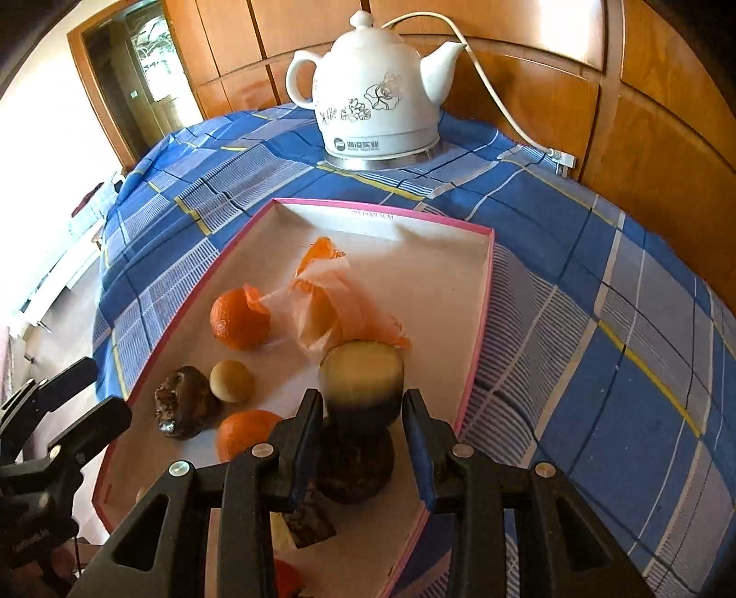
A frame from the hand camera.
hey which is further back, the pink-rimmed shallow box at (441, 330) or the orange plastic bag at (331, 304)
the pink-rimmed shallow box
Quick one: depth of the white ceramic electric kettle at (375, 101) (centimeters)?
roughly 21.7 cm
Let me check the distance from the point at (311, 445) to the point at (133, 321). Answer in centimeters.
roughly 25.4 cm
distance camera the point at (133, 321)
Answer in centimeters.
roughly 21.8 cm
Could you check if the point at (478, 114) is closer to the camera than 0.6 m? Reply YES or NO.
YES
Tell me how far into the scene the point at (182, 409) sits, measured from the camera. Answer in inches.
roughly 5.2 in
